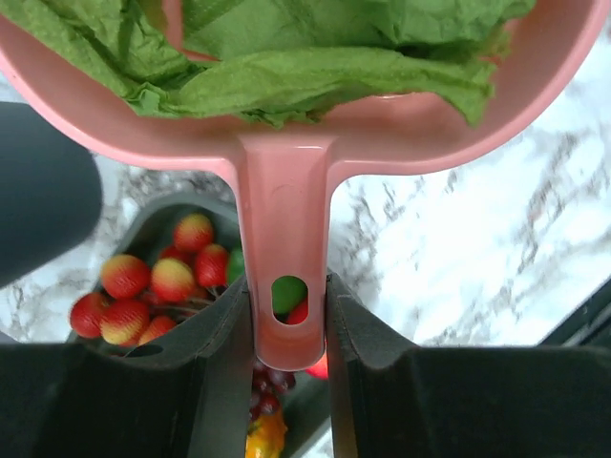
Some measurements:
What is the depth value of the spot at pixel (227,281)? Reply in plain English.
The spot at pixel (227,281) appears at a camera distance of 32.4 cm.
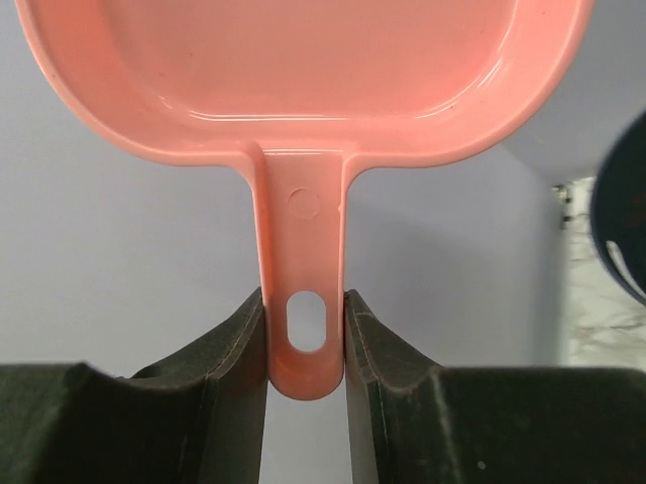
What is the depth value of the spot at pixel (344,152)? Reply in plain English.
The spot at pixel (344,152) appears at a camera distance of 11.1 cm.
